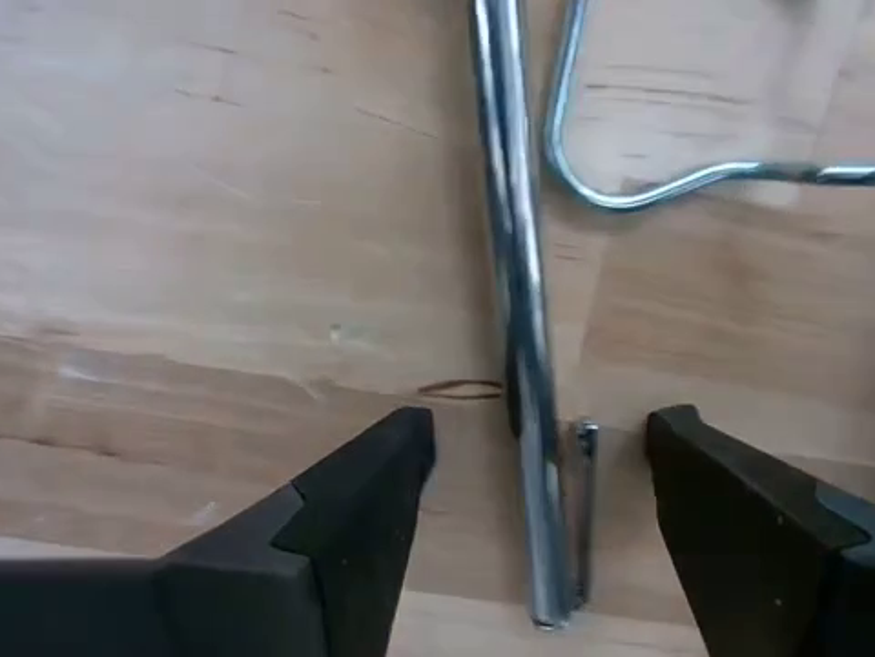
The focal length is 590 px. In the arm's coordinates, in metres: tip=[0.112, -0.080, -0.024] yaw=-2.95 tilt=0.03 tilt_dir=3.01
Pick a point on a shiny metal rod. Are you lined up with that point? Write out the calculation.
Shiny metal rod: pixel (516, 274)
Going straight down, the gripper lands at: (534, 432)
Error right in the image ≈ -0.006 m
Error up in the image ≈ 0.033 m
Image right, in the arm's axes = (cos(yaw), sin(yaw)) = (cos(-2.95), sin(-2.95)) = (-0.982, -0.190)
Image up, in the arm's axes = (-sin(yaw), cos(yaw)) = (0.190, -0.982)
Move = error right * image right + error up * image up = -0.006 * (-0.982, -0.190) + 0.033 * (0.190, -0.982) = (0.012, -0.031) m
New position = tip + move = (0.112, -0.080) + (0.012, -0.031) = (0.124, -0.111) m
Distance to move = sqrt(0.012^2 + (-0.031)^2) = 0.033 m
Lined up (within 0.02 m)? 0.033 >= 0.02, so no
